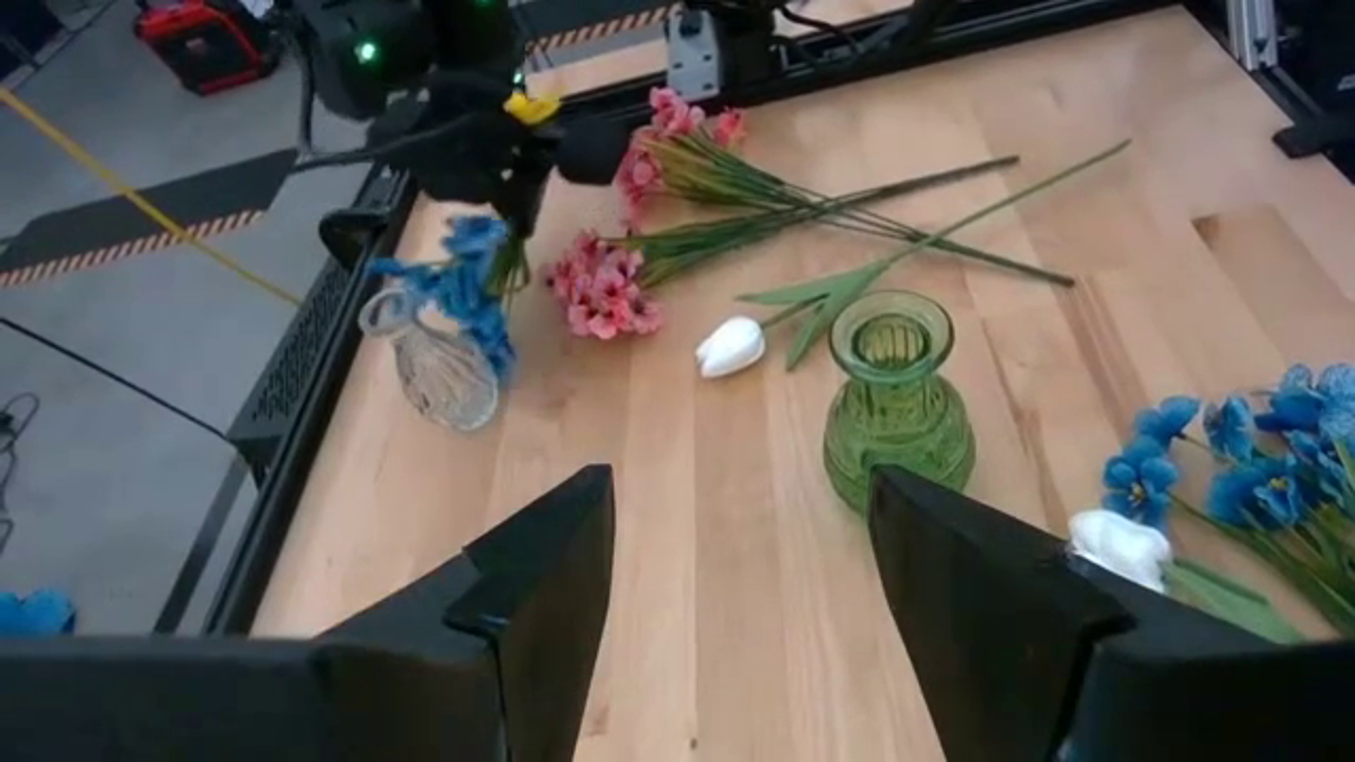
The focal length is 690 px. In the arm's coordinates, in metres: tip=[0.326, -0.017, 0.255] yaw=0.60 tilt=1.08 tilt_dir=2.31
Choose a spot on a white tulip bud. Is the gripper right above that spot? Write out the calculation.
White tulip bud: at (731, 348)
Going straight down, the gripper lands: below the picture
Gap right in the picture: about -0.037 m
Gap up in the picture: about 0.256 m
Picture right, in the arm's axes = (cos(yaw), sin(yaw)) = (cos(0.60), sin(0.60)) = (0.825, 0.565)
Picture up, in the arm's axes = (-sin(yaw), cos(yaw)) = (-0.565, 0.825)
Move = gap right * picture right + gap up * picture up = -0.037 * (0.825, 0.565) + 0.256 * (-0.565, 0.825) = (-0.175, 0.190) m
Target = tip + move = (0.326, -0.017) + (-0.175, 0.190) = (0.151, 0.173) m
Distance to move = sqrt((-0.175)^2 + 0.190^2) = 0.258 m
Lined up (within 0.02 m)? 0.258 >= 0.02, so no
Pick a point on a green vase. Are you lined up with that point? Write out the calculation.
Green vase: at (896, 413)
Going straight down, the gripper lands: below the picture
Gap right in the picture: about 0.046 m
Gap up in the picture: about 0.131 m
Picture right, in the arm's axes = (cos(yaw), sin(yaw)) = (cos(0.60), sin(0.60)) = (0.825, 0.565)
Picture up, in the arm's axes = (-sin(yaw), cos(yaw)) = (-0.565, 0.825)
Move = gap right * picture right + gap up * picture up = 0.046 * (0.825, 0.565) + 0.131 * (-0.565, 0.825) = (-0.036, 0.134) m
Target = tip + move = (0.326, -0.017) + (-0.036, 0.134) = (0.290, 0.117) m
Distance to move = sqrt((-0.036)^2 + 0.134^2) = 0.139 m
Lined up (within 0.02 m)? 0.139 >= 0.02, so no
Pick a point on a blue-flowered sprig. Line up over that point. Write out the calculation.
Blue-flowered sprig: at (449, 284)
Going straight down, the gripper lands: below the picture
Gap right in the picture: about -0.205 m
Gap up in the picture: about 0.286 m
Picture right, in the arm's axes = (cos(yaw), sin(yaw)) = (cos(0.60), sin(0.60)) = (0.825, 0.565)
Picture up, in the arm's axes = (-sin(yaw), cos(yaw)) = (-0.565, 0.825)
Move = gap right * picture right + gap up * picture up = -0.205 * (0.825, 0.565) + 0.286 * (-0.565, 0.825) = (-0.331, 0.120) m
Target = tip + move = (0.326, -0.017) + (-0.331, 0.120) = (-0.005, 0.103) m
Distance to move = sqrt((-0.331)^2 + 0.120^2) = 0.352 m
Already lined up (within 0.02 m)? 0.352 >= 0.02, so no
